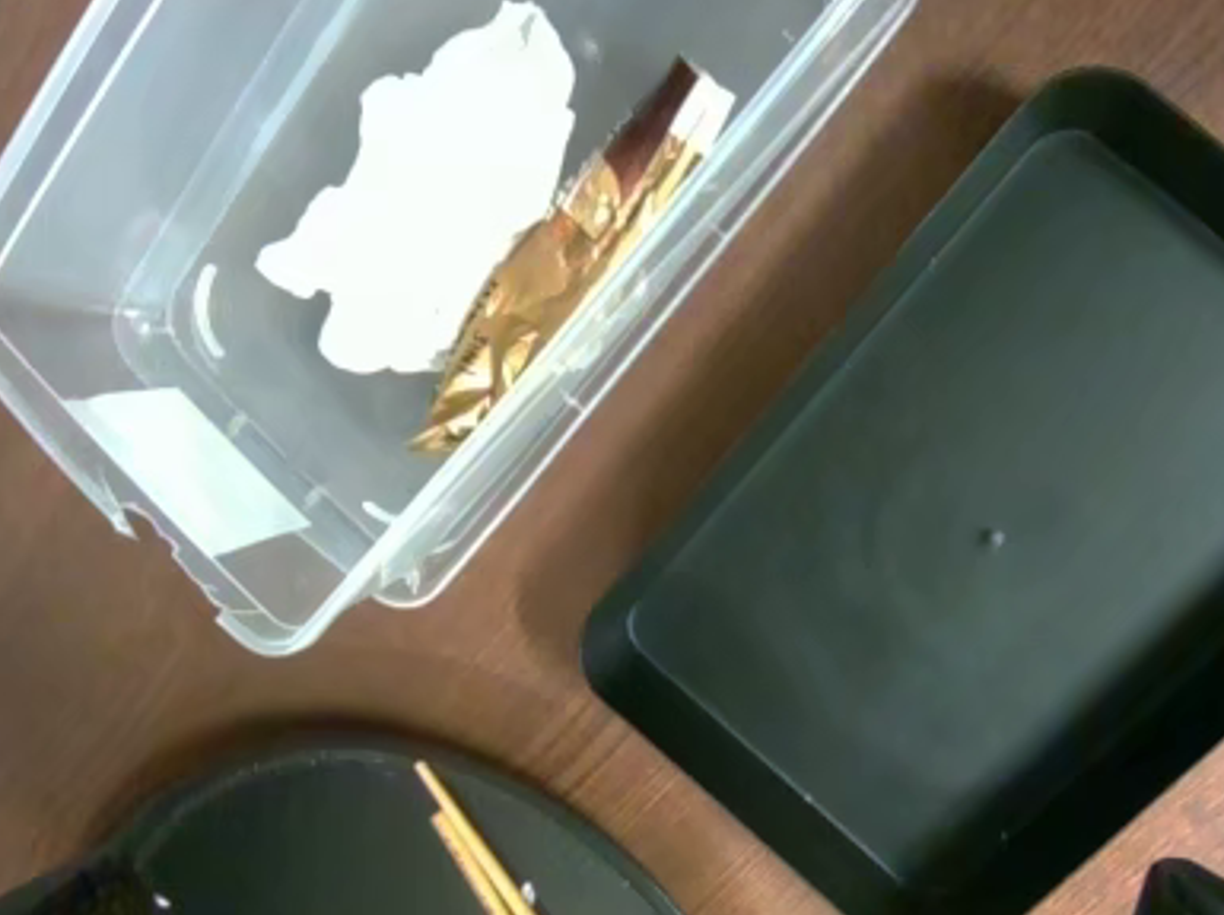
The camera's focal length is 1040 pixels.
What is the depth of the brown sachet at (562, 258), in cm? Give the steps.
True span ~ 15.6 cm
Opposite edges: (429, 413), (714, 84)
Apparent span = sqrt((714 - 429)**2 + (413 - 84)**2) = 435 px
Depth = focal length * true span / apparent span = 1040 * 15.6 / 435 = 37.3 cm
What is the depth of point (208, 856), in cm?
48.9
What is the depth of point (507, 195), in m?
0.366
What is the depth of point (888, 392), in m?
0.385
